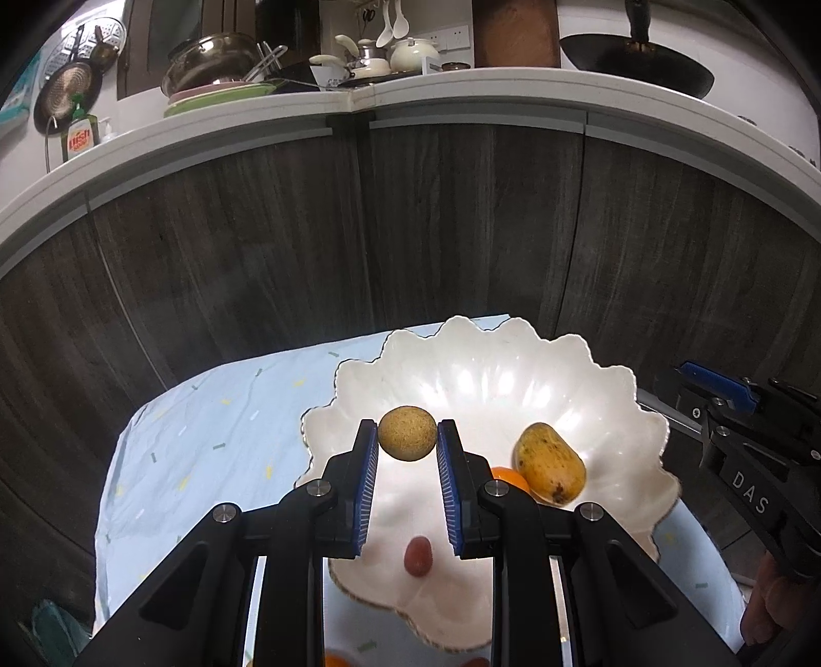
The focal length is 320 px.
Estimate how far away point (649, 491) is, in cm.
16.4
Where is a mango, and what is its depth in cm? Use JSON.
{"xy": [550, 470], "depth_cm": 20.0}
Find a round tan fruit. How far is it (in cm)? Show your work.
Location: (407, 432)
Opposite edges: (377, 433), (436, 433)
Span in the image = 436 - 377 = 59 px
Physical span ≈ 2.1 cm
Distance from the camera = focal length * physical span / span in the image = 320 * 2.1 / 59 = 11.4 cm
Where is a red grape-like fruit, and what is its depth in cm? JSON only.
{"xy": [418, 555], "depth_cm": 17.5}
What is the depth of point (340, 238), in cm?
54.5
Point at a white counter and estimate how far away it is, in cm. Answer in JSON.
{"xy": [462, 98], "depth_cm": 30.5}
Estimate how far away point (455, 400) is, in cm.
30.3
